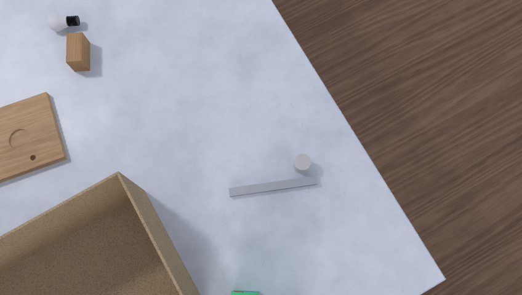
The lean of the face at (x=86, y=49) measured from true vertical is 0°.
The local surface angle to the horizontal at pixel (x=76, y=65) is 90°.
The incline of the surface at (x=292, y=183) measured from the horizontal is 1°.
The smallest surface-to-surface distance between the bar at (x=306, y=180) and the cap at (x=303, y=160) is 0.008 meters.
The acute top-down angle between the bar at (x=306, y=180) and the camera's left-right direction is 8°.
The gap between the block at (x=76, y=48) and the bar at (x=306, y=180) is 0.299 meters.
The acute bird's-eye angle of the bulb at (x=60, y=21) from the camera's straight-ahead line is 87°.
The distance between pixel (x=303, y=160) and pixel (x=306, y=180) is 0.033 meters.
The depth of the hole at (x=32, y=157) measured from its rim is 0.007 meters.
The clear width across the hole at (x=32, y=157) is 0.009 meters.
